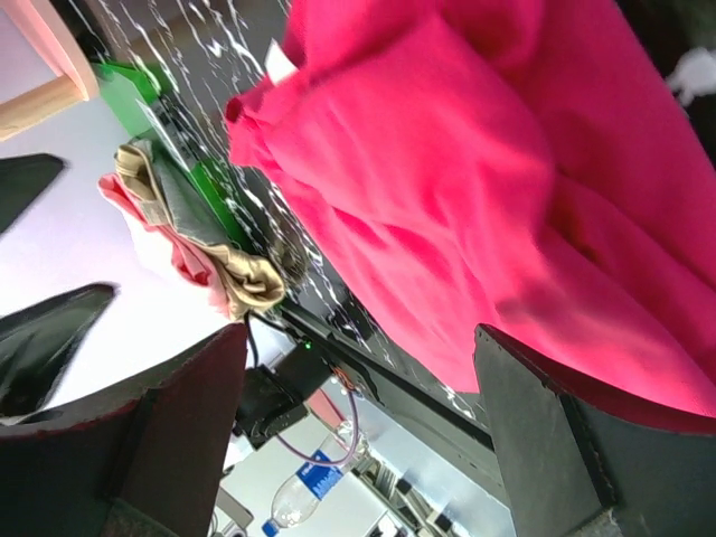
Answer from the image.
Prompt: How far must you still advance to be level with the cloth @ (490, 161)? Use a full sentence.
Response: The along-axis distance from the fingertips to the cloth @ (490, 161) works out to 13 millimeters.

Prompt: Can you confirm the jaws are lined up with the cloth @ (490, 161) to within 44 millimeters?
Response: no

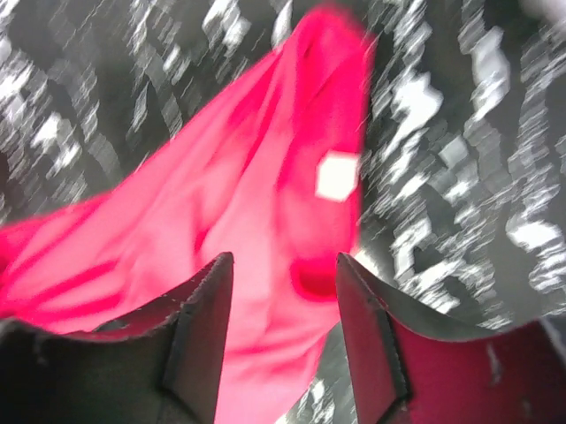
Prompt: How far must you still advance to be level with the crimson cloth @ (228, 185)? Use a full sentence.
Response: The along-axis distance from the fingertips to the crimson cloth works out to 117 millimeters.

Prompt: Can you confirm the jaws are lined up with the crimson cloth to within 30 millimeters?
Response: no

